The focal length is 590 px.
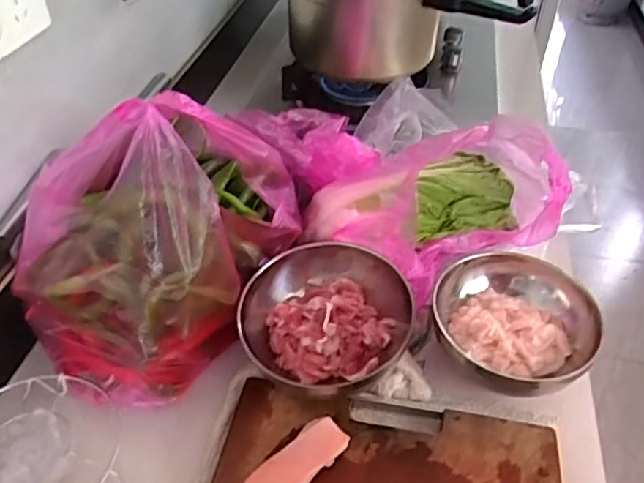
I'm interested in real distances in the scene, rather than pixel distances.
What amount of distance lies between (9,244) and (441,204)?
456mm

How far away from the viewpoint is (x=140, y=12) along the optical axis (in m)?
0.784

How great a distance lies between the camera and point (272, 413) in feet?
1.814

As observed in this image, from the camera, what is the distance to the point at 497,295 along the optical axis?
2.107 ft

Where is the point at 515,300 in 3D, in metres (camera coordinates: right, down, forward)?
(0.212, 0.065, 0.637)

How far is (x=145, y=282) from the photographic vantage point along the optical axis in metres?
0.519

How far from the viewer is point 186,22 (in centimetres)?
102.5

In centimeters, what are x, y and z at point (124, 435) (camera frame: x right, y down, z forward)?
(-17.8, 17.5, 53.5)

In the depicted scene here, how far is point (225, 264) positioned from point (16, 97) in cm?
27.4

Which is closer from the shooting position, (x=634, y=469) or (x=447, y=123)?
(x=447, y=123)

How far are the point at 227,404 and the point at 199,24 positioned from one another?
748 millimetres

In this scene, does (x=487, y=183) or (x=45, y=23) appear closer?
(x=45, y=23)

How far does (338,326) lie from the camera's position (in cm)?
57.3

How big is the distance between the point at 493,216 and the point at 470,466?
29.9 centimetres

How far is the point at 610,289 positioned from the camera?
5.613 feet

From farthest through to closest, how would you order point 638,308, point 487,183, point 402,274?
point 638,308 → point 487,183 → point 402,274

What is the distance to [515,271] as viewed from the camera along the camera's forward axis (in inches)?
24.77

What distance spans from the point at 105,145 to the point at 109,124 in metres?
0.018

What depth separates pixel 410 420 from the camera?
1.890 feet

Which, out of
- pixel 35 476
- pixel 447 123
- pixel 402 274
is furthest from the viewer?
pixel 447 123

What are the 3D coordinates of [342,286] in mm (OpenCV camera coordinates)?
(22, 47, 615)

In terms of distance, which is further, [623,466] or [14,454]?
[623,466]

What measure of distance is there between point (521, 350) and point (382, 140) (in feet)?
0.960
